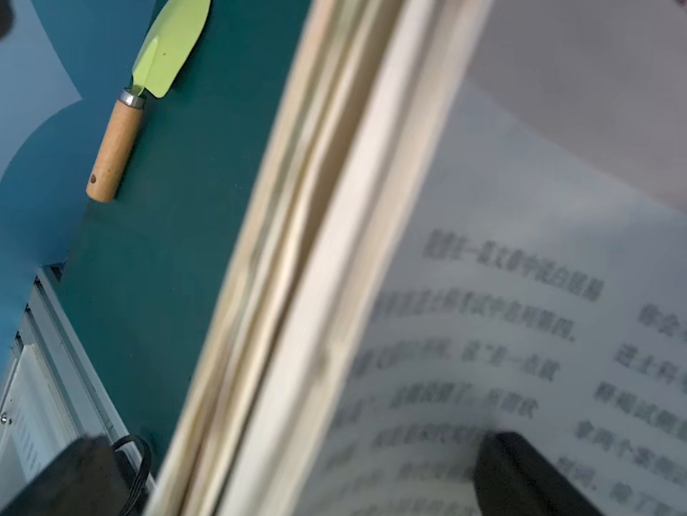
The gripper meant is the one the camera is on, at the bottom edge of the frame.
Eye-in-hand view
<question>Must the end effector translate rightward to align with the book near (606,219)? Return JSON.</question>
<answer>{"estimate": true}</answer>
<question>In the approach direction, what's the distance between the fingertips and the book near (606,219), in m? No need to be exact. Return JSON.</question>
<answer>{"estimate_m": 0.02}</answer>
